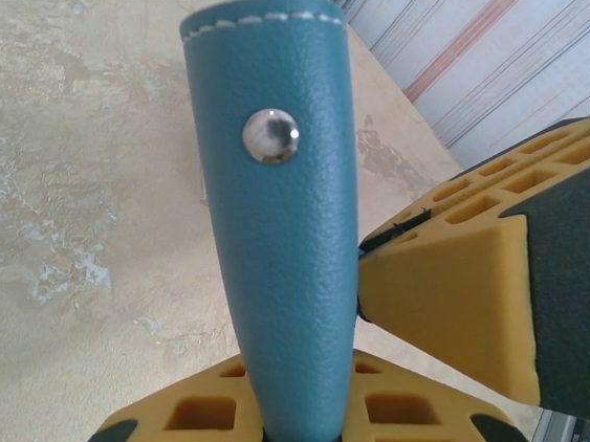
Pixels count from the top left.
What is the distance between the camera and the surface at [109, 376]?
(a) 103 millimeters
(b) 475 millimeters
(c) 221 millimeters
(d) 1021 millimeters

(c) 221 millimeters

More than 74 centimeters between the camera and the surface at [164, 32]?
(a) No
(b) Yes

(a) No

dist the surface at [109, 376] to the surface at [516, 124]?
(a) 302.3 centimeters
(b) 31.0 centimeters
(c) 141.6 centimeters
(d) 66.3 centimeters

(d) 66.3 centimeters

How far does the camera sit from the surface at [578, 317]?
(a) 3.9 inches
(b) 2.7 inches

(b) 2.7 inches

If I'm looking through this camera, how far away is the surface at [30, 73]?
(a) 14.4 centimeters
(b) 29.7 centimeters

(b) 29.7 centimeters

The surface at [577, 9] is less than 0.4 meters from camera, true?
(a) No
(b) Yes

(a) No

